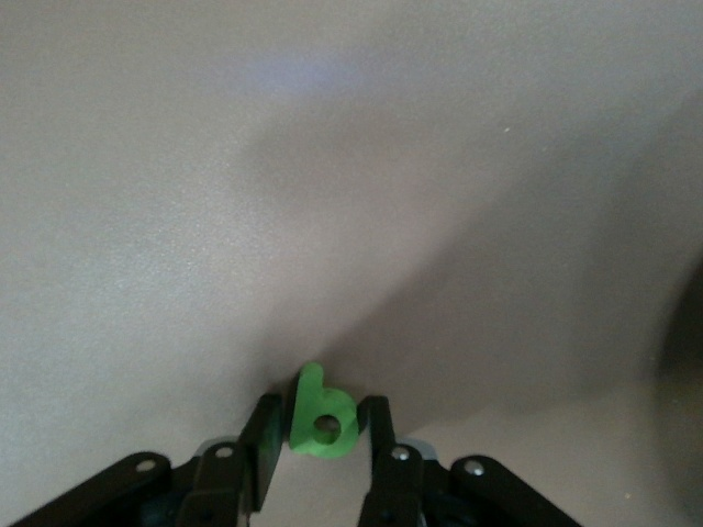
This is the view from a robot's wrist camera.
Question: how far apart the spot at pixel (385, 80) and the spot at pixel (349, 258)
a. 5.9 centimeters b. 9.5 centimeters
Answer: a

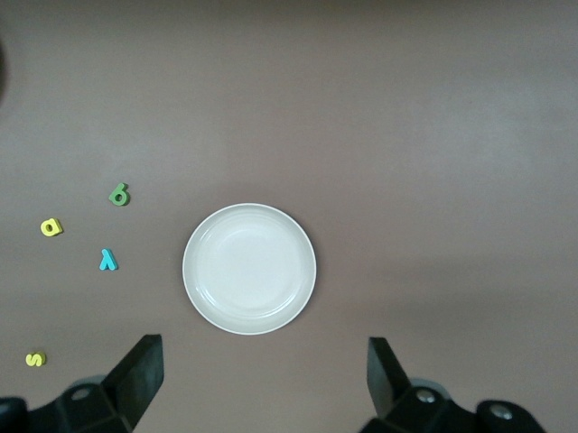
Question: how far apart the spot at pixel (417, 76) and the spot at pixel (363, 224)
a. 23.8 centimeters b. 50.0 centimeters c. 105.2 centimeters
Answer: a

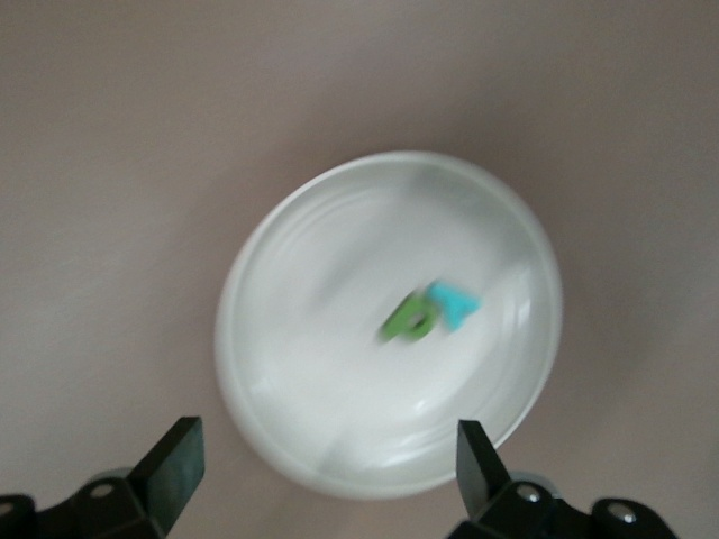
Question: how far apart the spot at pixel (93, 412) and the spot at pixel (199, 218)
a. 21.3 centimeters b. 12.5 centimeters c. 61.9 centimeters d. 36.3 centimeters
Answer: b

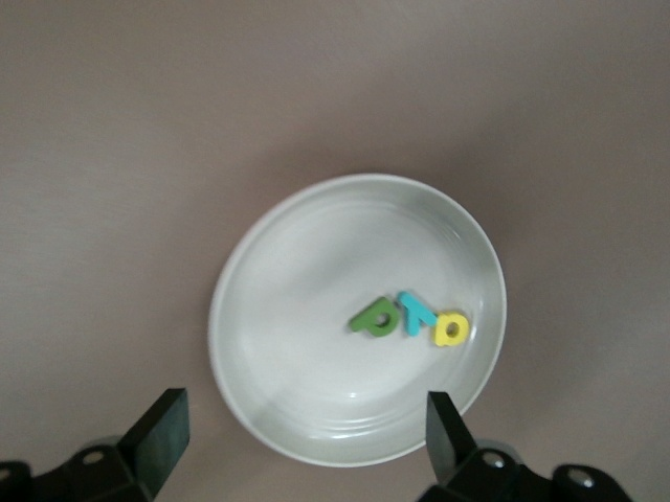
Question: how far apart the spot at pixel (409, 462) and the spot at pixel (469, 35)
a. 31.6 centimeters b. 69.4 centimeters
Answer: a

